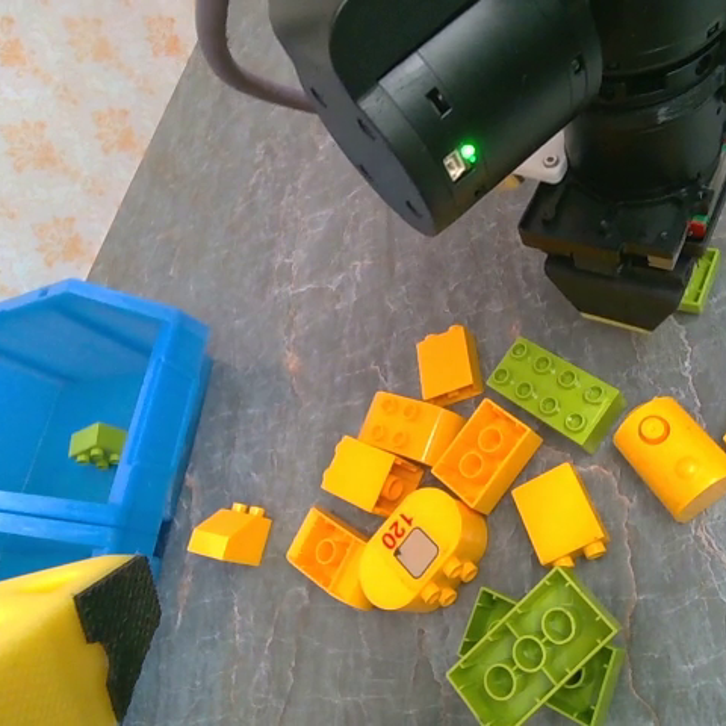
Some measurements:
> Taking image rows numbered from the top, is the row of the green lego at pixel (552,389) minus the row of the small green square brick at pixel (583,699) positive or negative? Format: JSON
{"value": "negative"}
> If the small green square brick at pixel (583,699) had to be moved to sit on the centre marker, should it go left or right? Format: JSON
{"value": "left"}
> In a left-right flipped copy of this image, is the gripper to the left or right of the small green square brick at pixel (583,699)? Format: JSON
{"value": "right"}
